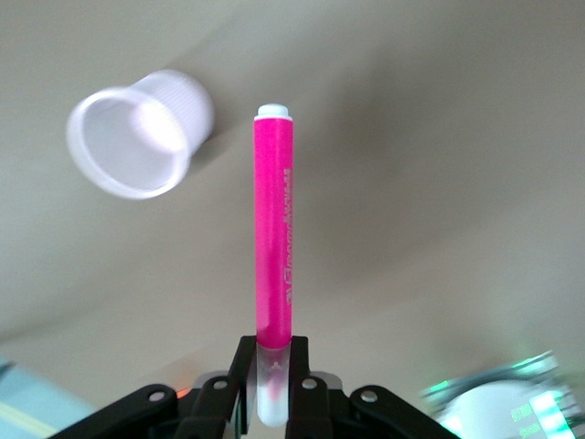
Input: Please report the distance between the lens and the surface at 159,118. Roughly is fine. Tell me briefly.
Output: The surface at 159,118 sits about 36 cm away.
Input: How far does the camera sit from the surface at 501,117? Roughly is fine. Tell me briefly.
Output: Estimated at 35 cm.
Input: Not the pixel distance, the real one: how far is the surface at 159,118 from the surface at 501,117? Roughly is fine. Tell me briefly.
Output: Looks like 34 cm.
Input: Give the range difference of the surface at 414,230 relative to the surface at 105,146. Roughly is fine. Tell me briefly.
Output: The surface at 414,230 sits 11 cm further back.
